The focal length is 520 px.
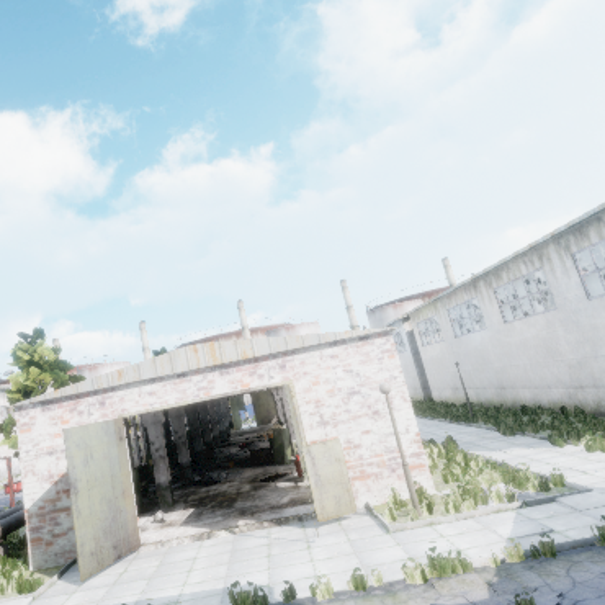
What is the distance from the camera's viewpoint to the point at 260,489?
2197cm

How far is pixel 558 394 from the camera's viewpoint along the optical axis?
2867cm

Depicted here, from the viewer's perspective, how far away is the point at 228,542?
15.3 m

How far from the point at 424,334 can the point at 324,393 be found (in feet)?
103

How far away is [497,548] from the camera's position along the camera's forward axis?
11.7 m

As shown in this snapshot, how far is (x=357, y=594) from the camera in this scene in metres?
10.4

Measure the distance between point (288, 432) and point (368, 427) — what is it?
37.5ft

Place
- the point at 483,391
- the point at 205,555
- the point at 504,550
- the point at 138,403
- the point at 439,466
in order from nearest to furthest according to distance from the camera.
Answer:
the point at 504,550 → the point at 205,555 → the point at 138,403 → the point at 439,466 → the point at 483,391

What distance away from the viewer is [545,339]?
93.5 ft

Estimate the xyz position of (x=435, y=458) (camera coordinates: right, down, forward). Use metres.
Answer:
(4.70, 5.74, 21.08)

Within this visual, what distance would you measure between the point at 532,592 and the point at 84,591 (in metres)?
10.1

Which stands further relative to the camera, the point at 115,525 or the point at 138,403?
the point at 138,403

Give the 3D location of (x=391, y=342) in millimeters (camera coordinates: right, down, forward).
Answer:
(2659, 1225, 17595)

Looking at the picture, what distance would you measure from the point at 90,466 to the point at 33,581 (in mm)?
3077

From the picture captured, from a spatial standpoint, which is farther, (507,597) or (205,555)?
(205,555)

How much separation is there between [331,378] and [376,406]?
1.61 meters

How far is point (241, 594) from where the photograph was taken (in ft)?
34.0

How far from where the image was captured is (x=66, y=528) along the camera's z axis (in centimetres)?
1585

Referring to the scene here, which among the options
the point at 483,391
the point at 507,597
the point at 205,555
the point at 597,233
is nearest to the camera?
the point at 507,597

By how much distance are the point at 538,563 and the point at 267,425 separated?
51.4 m

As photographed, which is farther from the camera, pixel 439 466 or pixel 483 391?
pixel 483 391

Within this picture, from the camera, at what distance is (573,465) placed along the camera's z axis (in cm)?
1772

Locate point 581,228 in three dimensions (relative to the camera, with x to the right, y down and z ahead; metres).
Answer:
(11.13, -3.17, 23.57)
